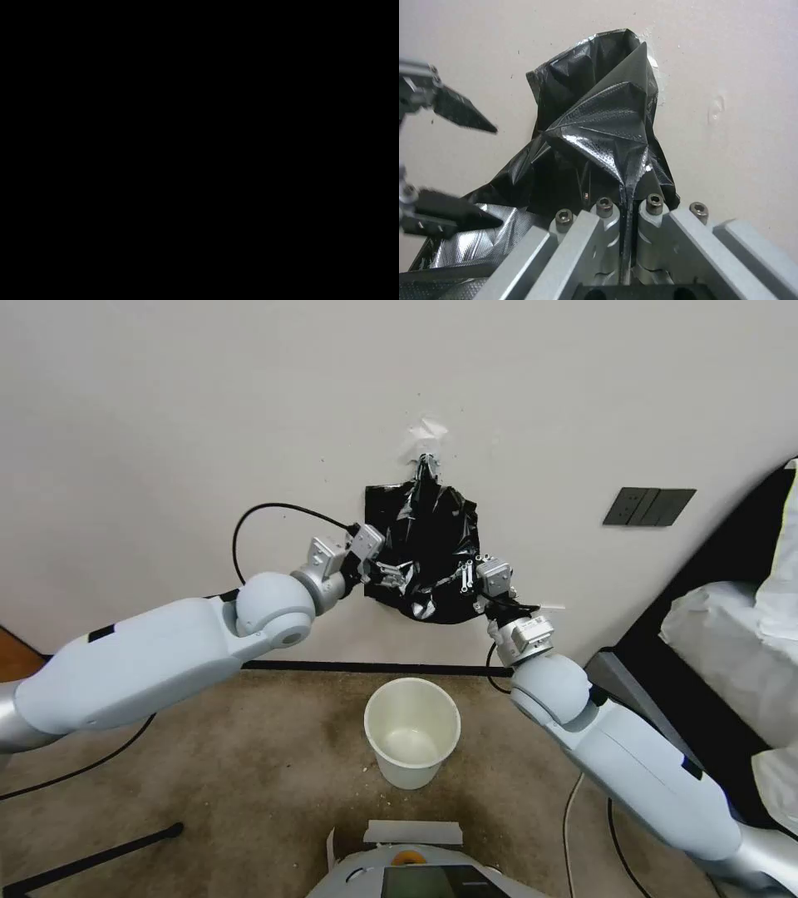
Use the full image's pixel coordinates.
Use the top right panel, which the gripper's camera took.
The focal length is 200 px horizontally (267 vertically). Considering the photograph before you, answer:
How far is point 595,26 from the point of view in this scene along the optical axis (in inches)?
14.83
